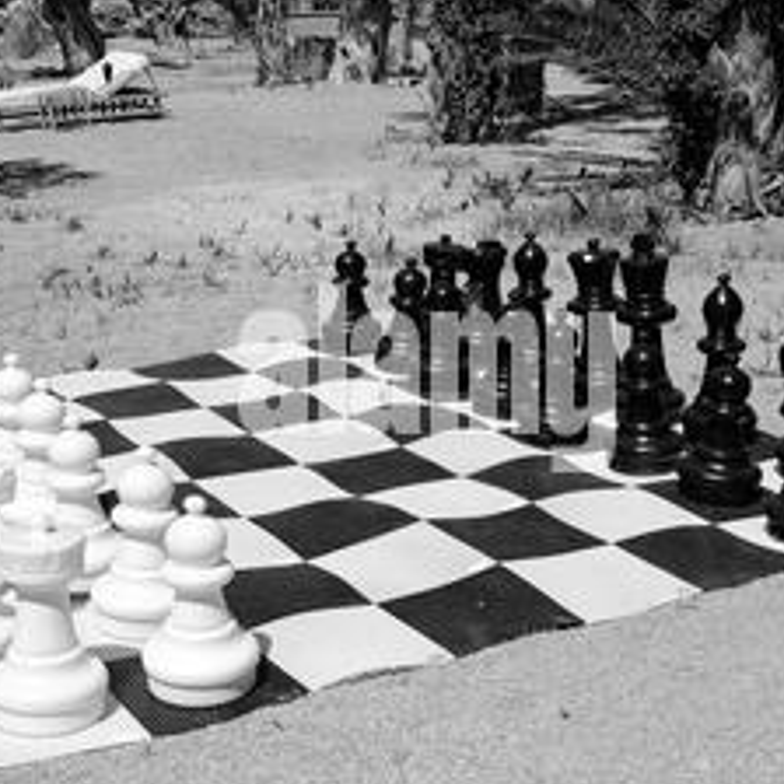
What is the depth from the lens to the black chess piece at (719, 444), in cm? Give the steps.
Edges: (724, 360), (733, 510)
True span across the view ≈ 38.8 cm
Span in the image = sqrt((733 - 724)^2 + (510 - 360)^2) = 150 px
Focal length ≈ 1450 px
Depth = focal length * true span / span in the image = 1450 * 38.8 / 150 = 375.1 cm
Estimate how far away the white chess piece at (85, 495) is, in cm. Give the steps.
Edges: (67, 420), (88, 589)
True span across the view ≈ 38.3 cm
Span in the image = sqrt((88 - 67)^2 + (589 - 420)^2) = 170 px
Depth = focal length * true span / span in the image = 1450 * 38.3 / 170 = 326.7 cm
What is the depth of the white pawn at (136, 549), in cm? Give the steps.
Edges: (152, 451), (105, 645)
True span across the view ≈ 40.8 cm
Span in the image = sqrt((152 - 105)^2 + (645 - 451)^2) = 200 px
Depth = focal length * true span / span in the image = 1450 * 40.8 / 200 = 295.8 cm
